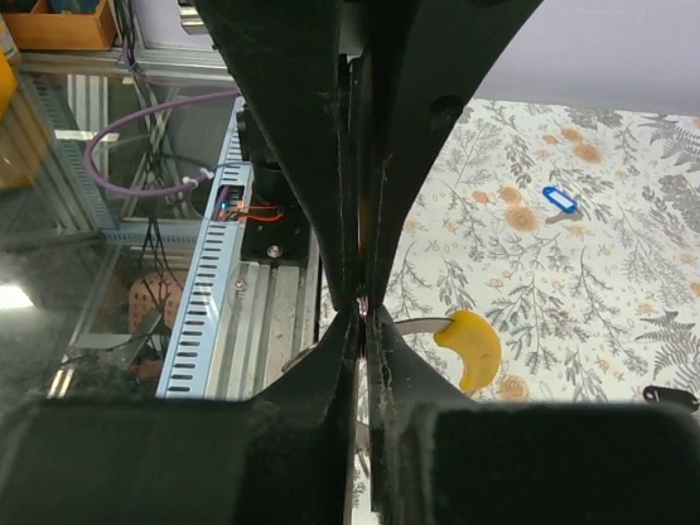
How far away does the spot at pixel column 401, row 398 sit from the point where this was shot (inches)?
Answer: ~3.1 in.
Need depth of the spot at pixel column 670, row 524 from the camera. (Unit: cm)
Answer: ~2.9 cm.
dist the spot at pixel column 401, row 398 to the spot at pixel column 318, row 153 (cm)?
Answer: ~5.4 cm.
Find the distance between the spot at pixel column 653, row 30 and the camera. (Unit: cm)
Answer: ~70.9 cm.
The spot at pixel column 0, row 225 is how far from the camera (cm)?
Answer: ~52.3 cm.
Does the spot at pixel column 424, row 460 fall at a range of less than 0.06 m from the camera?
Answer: Yep.
